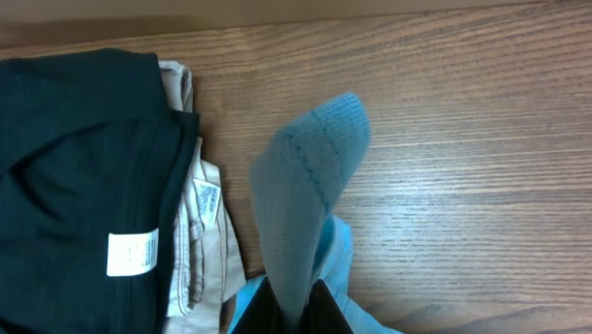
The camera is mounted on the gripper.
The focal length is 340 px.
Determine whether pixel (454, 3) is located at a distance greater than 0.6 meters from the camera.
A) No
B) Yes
A)
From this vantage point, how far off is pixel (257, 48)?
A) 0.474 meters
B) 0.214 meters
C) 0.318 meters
C)
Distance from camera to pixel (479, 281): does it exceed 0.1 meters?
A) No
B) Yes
B)
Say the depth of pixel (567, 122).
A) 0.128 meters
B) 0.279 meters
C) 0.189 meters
B)
